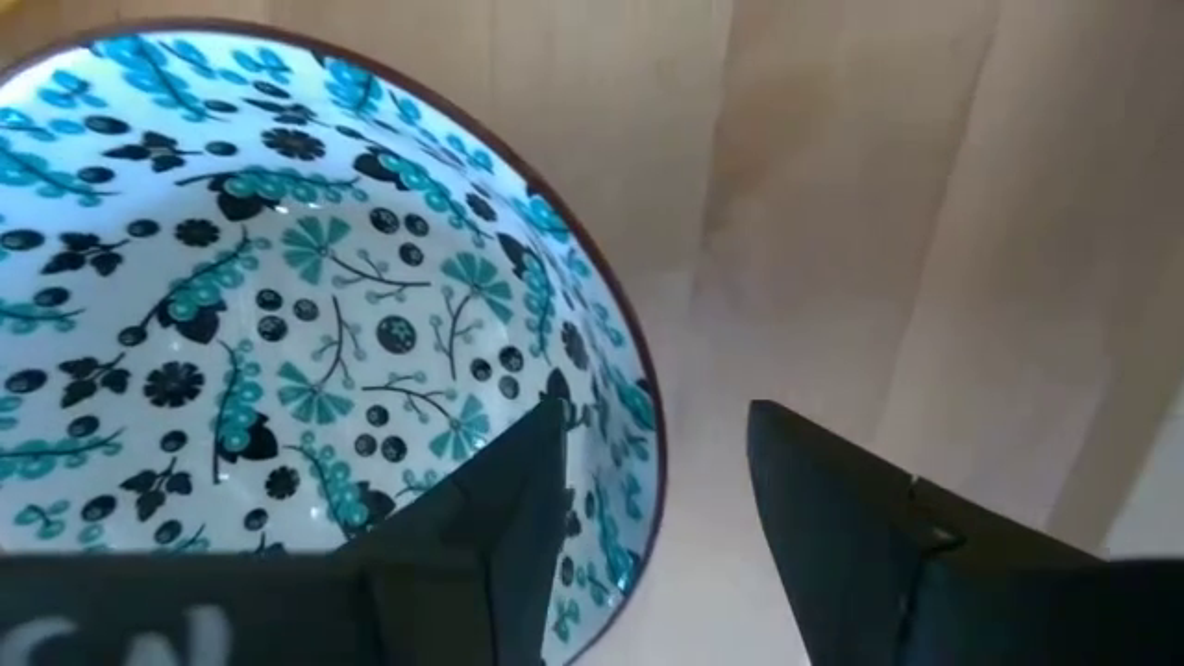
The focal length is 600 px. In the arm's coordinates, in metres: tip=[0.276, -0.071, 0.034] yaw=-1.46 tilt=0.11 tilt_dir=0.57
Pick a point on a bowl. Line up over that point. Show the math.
Bowl: at (309, 287)
Going straight down, the gripper lands at: (645, 388)
Offset right in the image ≈ -0.077 m
Offset up in the image ≈ 0.019 m
Image right, in the arm's axes = (cos(yaw), sin(yaw)) = (cos(-1.46), sin(-1.46)) = (0.111, -0.994)
Image up, in the arm's axes = (-sin(yaw), cos(yaw)) = (0.994, 0.111)
Move = offset right * image right + offset up * image up = -0.077 * (0.111, -0.994) + 0.019 * (0.994, 0.111) = (0.010, 0.079) m
New position = tip + move = (0.276, -0.071) + (0.010, 0.079) = (0.286, 0.008) m
Length of the move = sqrt(0.010^2 + 0.079^2) = 0.080 m
Lined up before moving (within 0.02 m)? 0.080 >= 0.02, so no
